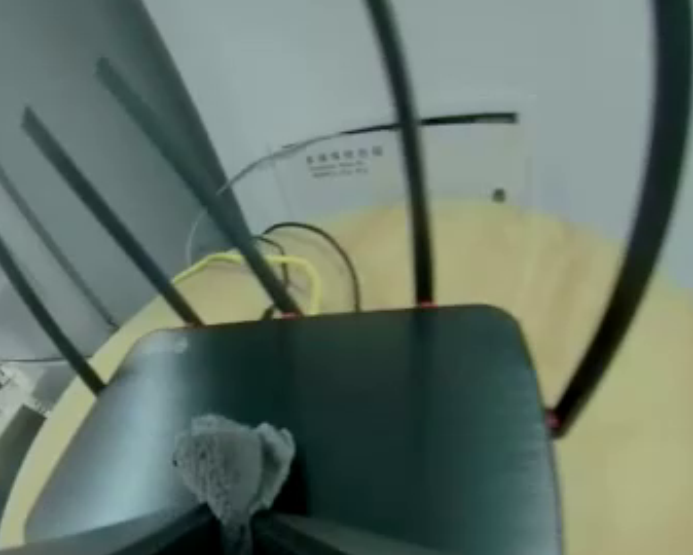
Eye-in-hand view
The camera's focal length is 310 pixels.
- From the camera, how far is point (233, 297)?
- About 29.9cm from the camera.
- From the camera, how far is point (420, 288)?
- About 18.1cm from the camera.
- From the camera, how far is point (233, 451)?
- About 8.7cm from the camera.
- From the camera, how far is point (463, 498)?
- About 9.3cm from the camera.
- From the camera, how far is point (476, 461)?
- About 10.3cm from the camera.
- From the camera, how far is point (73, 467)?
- About 10.7cm from the camera.
